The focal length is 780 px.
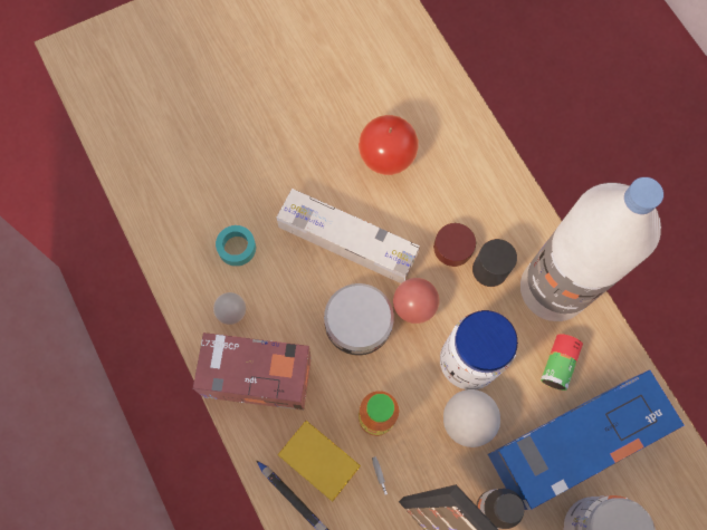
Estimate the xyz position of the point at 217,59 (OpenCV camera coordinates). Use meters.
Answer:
(-0.190, -0.286, 1.085)

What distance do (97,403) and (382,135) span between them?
2.770 ft

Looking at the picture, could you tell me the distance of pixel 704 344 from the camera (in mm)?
1735

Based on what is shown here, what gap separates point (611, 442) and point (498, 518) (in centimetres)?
15.6

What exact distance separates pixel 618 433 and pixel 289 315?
0.412 metres

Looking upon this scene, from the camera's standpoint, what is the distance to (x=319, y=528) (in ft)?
2.915

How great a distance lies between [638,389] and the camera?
884 millimetres

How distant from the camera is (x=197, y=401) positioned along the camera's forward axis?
1.676m

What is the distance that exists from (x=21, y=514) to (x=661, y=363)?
4.461ft

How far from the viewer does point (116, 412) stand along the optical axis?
1.605 m

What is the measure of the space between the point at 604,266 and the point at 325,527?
430 mm

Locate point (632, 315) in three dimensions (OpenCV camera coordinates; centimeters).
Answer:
(63.1, 11.4, 175.2)

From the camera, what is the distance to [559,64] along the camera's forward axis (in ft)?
6.388

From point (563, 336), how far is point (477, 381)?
0.139 meters

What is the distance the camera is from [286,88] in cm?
107.3

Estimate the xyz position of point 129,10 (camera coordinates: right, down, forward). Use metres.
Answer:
(-0.319, -0.361, 1.107)

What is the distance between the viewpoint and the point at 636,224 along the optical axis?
28.38 inches

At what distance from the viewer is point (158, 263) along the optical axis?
3.259ft
